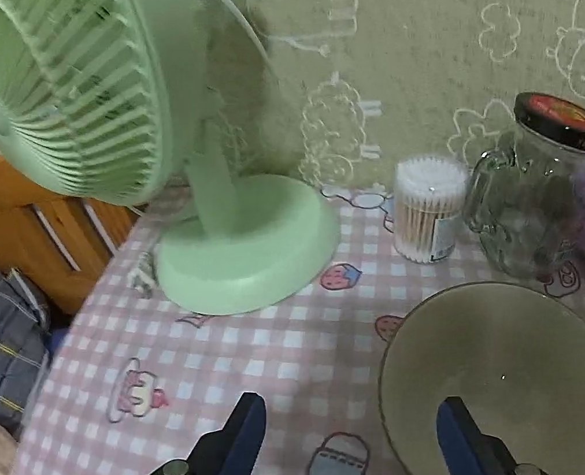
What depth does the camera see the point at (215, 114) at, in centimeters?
That's 24.0 centimeters.
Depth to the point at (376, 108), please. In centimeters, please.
It's about 31.0 centimeters away.
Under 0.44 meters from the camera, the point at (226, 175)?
Yep
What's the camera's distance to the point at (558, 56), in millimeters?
214 millimeters.
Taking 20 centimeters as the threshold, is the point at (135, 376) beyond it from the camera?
Yep
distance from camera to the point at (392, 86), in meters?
I'd say 0.292 meters.
